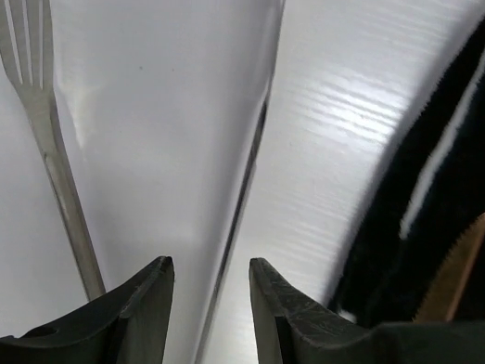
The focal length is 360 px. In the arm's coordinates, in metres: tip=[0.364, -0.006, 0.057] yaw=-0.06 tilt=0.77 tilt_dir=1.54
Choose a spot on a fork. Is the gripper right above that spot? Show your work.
Fork: at (23, 16)
Going straight down, the gripper lands at: (214, 246)
Error right in the image ~ -0.092 m
Error up in the image ~ 0.116 m
Image right, in the arm's axes = (cos(yaw), sin(yaw)) = (cos(-0.06), sin(-0.06)) = (0.998, -0.060)
Image up, in the arm's axes = (-sin(yaw), cos(yaw)) = (0.060, 0.998)
Move = error right * image right + error up * image up = -0.092 * (0.998, -0.060) + 0.116 * (0.060, 0.998) = (-0.085, 0.121) m
New position = tip + move = (0.364, -0.006) + (-0.085, 0.121) = (0.279, 0.115) m
Length of the move = sqrt((-0.085)**2 + 0.121**2) = 0.148 m
Lined up (within 0.02 m)? 0.148 >= 0.02, so no
